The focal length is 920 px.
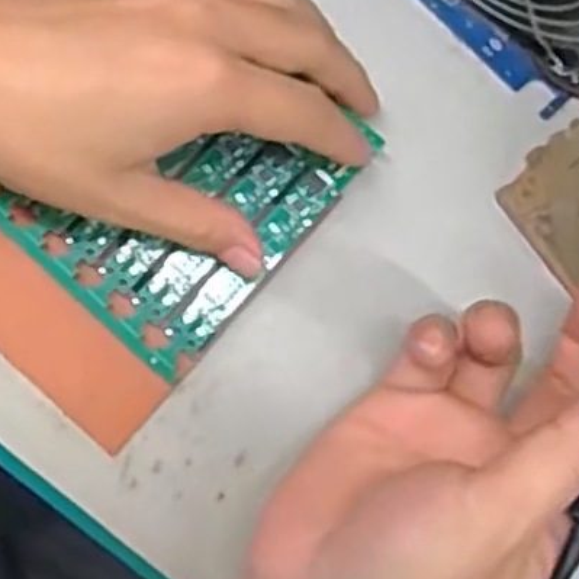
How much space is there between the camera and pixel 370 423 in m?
0.325

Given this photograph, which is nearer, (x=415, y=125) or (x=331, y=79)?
(x=331, y=79)

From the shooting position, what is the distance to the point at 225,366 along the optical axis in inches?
13.85

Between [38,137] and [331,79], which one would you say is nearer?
[38,137]

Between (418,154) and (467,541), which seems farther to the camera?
(418,154)

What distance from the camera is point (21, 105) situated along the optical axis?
10.54 inches

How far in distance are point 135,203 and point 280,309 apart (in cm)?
8.4

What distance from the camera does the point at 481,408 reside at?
0.327 meters

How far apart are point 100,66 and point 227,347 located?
0.127 metres

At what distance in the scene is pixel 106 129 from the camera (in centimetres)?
27.5

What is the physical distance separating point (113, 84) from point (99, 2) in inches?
1.16

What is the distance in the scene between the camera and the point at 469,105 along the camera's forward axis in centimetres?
37.1

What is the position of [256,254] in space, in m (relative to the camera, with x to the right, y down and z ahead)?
(-0.013, -0.013, 0.330)

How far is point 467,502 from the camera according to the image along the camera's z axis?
0.900ft

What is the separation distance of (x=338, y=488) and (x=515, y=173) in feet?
0.475

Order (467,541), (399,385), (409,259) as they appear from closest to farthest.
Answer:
(467,541) < (399,385) < (409,259)

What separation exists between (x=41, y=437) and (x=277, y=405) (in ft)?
0.292

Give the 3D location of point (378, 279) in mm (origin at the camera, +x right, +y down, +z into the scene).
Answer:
(33, -5, 362)

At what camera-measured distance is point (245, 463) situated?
1.135 feet

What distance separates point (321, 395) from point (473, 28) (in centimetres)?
15.8

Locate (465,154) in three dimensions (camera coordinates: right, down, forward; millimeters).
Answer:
(68, -54, 368)

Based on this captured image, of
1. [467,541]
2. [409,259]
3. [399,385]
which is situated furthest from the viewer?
[409,259]

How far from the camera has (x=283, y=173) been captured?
1.133 ft
